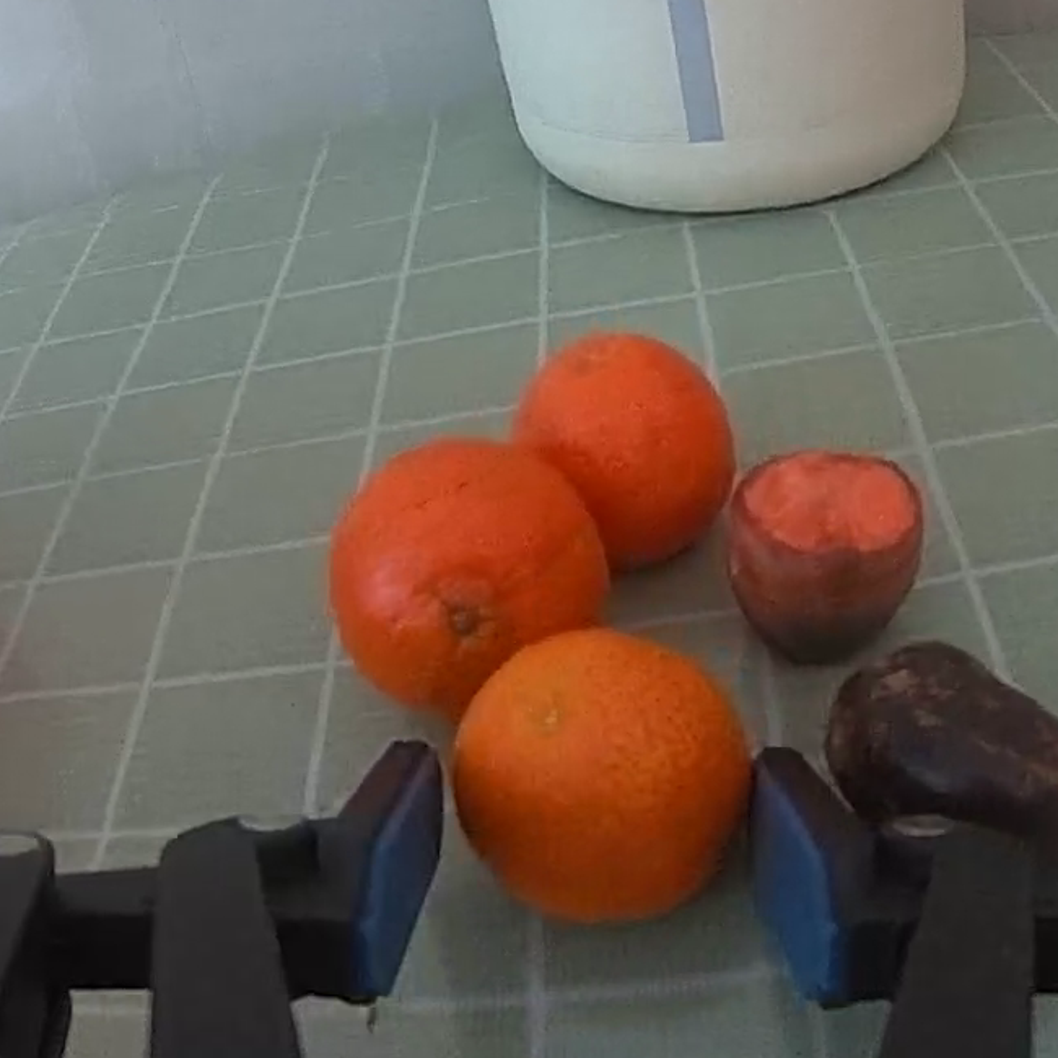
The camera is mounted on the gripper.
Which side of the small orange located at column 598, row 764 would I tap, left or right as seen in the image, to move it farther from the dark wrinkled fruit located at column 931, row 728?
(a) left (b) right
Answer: (b)
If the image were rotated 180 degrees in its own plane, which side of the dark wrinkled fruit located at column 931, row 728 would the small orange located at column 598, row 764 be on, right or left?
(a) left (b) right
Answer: (b)
